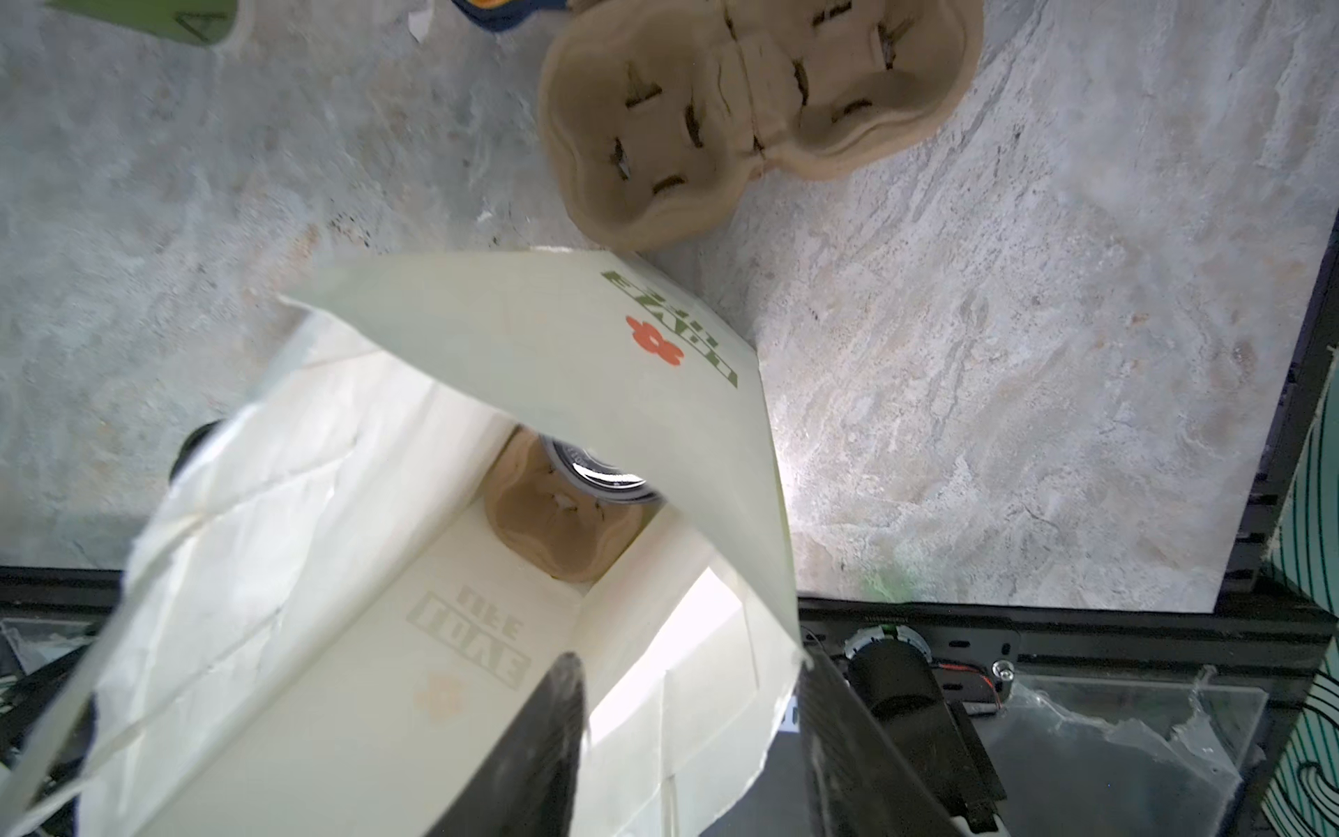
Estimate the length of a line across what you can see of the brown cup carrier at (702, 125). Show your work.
Physical size ~ 21.2 cm
Edge pixels: (539, 125), (939, 125)
Apparent size = 939 - 539 = 400 px
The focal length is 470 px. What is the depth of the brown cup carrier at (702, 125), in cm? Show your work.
Depth = focal length * physical size / apparent size = 470 * 21.2 / 400 = 24.9 cm
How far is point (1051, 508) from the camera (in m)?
0.351
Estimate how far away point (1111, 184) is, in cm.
29.3
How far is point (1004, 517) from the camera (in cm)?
35.6
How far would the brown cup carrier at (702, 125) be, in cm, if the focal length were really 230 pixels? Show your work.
Depth = focal length * physical size / apparent size = 230 * 21.2 / 400 = 12.2 cm
